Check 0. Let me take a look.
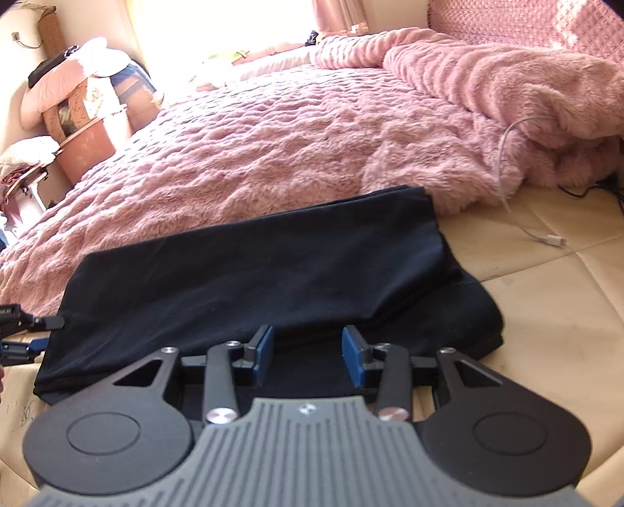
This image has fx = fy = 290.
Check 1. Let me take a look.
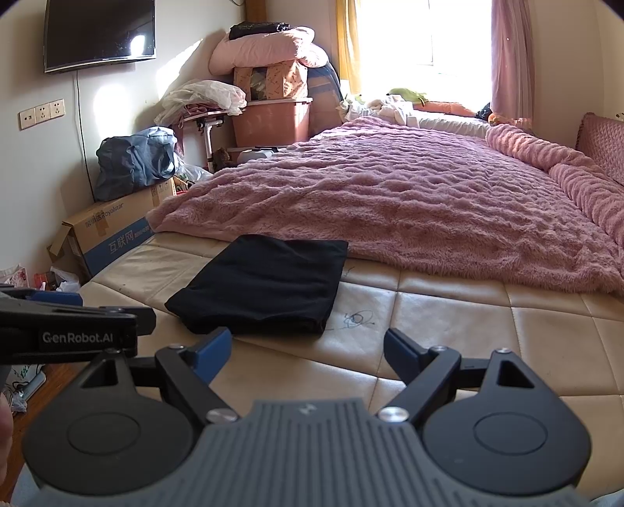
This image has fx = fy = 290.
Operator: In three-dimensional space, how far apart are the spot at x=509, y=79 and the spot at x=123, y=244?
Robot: About 279.9 centimeters apart.
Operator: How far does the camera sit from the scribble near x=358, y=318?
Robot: Estimated at 39.9 centimeters.
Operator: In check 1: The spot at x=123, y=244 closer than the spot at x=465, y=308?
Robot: No.
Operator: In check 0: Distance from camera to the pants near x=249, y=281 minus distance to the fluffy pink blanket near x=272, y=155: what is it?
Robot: About -14.9 centimeters.
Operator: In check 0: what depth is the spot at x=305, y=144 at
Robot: About 39.2 centimeters from the camera.
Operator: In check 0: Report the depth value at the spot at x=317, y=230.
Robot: I'd say 25.8 centimeters.
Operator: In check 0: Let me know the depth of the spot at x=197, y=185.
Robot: Around 36.1 centimeters.
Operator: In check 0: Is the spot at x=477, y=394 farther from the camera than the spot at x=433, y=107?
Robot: No.
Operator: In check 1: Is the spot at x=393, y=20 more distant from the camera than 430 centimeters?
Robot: No.
